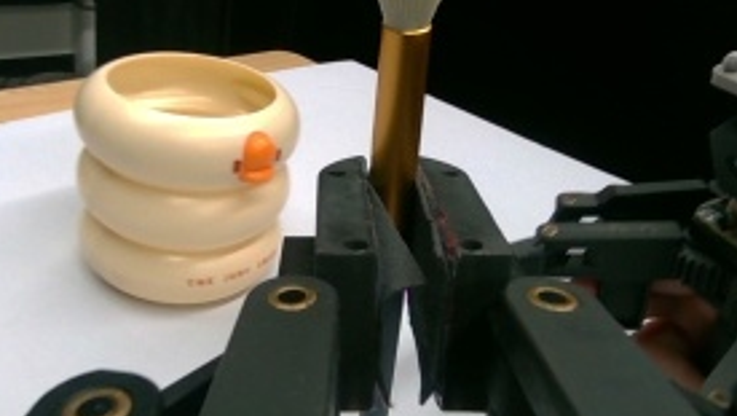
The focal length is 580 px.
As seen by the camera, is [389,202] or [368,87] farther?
[368,87]

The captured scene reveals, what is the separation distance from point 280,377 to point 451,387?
3.4cm

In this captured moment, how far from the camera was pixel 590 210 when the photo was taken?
232 millimetres

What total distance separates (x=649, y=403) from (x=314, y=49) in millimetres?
1577

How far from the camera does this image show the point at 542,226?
0.222 metres

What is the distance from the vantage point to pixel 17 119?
433mm

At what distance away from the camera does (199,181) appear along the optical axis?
0.240 meters

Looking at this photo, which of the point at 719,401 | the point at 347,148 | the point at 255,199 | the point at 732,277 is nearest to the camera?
the point at 719,401

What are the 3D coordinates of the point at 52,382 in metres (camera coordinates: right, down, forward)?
(-0.128, 0.071, 0.230)

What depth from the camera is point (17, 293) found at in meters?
0.264

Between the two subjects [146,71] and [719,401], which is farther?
[146,71]

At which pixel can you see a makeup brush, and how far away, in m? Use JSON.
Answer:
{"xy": [400, 114], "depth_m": 0.096}

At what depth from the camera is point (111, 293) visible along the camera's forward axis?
0.914ft

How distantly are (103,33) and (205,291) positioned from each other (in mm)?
1970

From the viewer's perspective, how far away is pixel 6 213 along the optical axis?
312 mm

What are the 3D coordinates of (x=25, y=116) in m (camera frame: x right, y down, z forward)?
(-0.271, -0.072, 0.438)

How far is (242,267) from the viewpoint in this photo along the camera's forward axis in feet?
0.914

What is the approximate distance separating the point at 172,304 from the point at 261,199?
70 millimetres
